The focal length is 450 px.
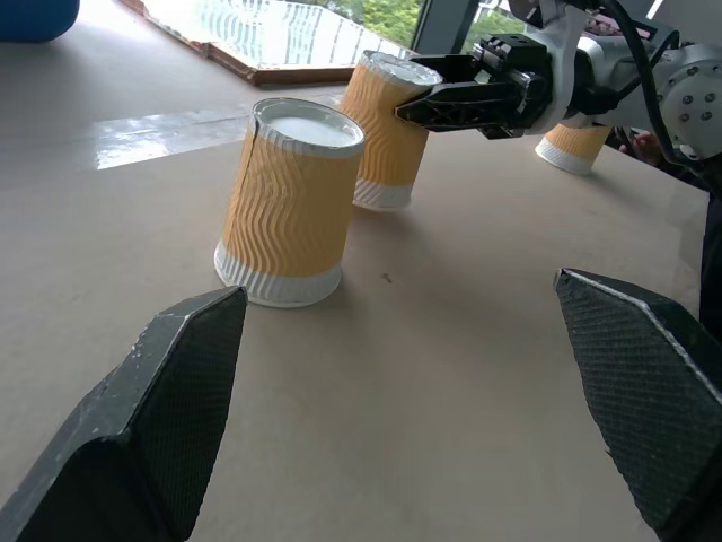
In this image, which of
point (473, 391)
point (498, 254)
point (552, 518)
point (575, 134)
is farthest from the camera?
point (575, 134)

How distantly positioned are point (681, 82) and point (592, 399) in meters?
0.306

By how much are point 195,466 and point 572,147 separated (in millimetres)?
549

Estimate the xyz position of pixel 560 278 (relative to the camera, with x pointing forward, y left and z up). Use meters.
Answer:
(0.097, -0.043, -0.001)

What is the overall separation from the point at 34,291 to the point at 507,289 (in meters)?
0.256

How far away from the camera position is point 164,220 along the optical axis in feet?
0.826

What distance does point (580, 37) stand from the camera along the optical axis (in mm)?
279

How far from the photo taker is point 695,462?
0.060 meters

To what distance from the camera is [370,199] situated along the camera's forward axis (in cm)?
31.7

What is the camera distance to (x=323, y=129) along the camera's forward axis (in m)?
0.206

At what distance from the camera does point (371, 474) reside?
0.167m

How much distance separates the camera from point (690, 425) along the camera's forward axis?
0.061m

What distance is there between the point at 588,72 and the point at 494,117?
0.076 meters

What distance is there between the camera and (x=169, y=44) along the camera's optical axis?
494 millimetres

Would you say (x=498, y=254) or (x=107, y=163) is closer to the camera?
(x=107, y=163)

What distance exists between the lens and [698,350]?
0.207 feet

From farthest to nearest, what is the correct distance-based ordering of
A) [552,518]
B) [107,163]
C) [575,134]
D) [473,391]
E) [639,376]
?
[575,134] → [107,163] → [473,391] → [552,518] → [639,376]

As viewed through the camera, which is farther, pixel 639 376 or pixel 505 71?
pixel 505 71

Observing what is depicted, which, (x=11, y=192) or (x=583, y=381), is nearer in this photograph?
(x=583, y=381)

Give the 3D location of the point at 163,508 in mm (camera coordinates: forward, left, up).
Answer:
(63, 29, -34)

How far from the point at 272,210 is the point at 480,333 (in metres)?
0.133

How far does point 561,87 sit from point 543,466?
0.224 meters

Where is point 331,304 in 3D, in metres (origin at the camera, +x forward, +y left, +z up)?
(0.236, 0.017, -0.016)
